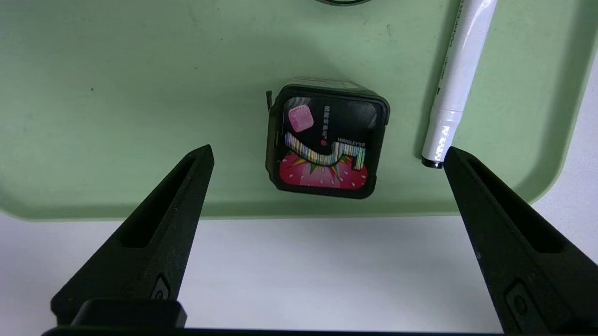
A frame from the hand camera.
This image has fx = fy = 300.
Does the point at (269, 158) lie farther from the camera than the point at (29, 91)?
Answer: nope
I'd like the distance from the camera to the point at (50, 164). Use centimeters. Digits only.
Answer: 21
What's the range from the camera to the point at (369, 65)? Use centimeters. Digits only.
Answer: 18
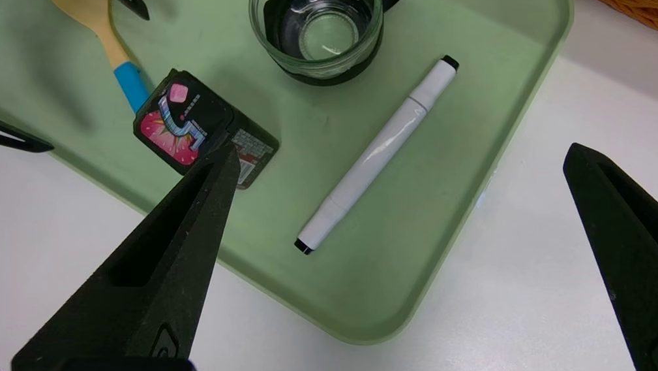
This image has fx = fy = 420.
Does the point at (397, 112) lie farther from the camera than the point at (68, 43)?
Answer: nope
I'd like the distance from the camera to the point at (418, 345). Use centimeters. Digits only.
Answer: 26
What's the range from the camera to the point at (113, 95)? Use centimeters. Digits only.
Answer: 31
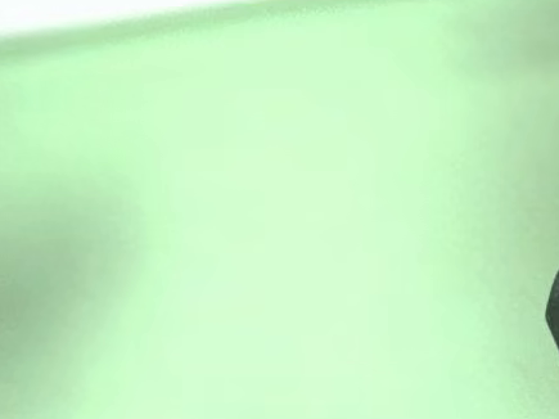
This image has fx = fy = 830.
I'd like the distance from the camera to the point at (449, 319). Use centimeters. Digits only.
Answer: 30
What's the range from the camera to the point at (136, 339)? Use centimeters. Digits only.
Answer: 28
